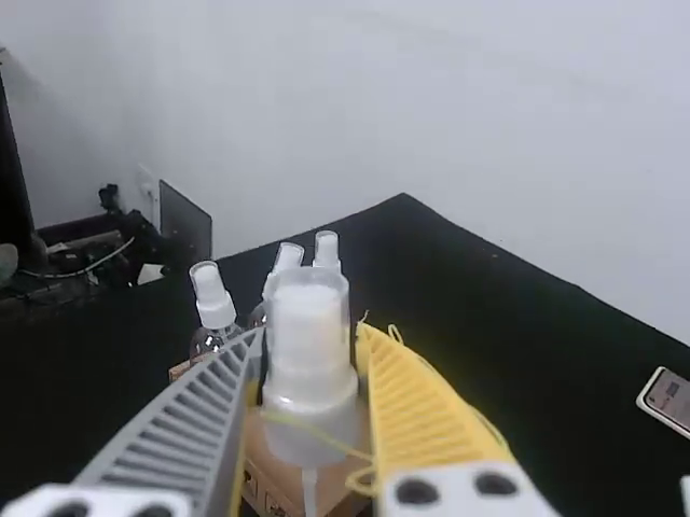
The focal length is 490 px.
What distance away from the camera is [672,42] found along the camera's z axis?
0.504 metres

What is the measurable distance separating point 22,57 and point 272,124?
94.8 cm

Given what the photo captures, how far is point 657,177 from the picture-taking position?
54.5cm

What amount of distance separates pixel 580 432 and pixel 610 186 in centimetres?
30.0

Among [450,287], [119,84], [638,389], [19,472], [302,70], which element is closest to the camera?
[19,472]

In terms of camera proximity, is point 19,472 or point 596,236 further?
point 596,236

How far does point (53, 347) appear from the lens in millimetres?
426

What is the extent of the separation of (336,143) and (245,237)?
1.471ft

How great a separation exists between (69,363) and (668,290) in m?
0.639

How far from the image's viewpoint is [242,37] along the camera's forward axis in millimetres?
1017

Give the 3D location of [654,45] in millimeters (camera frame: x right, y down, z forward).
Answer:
(341, -220, 516)

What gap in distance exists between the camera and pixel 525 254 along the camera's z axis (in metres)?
0.687

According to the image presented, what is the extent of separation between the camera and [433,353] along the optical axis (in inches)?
19.71

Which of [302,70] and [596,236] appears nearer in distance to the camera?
[596,236]

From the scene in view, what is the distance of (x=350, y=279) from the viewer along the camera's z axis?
0.589 meters

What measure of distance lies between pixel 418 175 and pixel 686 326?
41.0cm

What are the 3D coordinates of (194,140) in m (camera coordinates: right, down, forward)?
(-0.361, -0.298, 1.292)

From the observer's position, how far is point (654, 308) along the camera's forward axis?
594mm

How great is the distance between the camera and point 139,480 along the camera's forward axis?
3.04 inches

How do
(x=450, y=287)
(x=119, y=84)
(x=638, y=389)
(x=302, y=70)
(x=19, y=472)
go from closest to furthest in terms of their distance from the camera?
(x=19, y=472), (x=638, y=389), (x=450, y=287), (x=302, y=70), (x=119, y=84)

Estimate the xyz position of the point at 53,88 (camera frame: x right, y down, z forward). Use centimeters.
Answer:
(-86.2, -51.1, 152.3)

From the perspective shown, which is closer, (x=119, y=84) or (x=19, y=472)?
(x=19, y=472)

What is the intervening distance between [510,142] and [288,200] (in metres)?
0.536
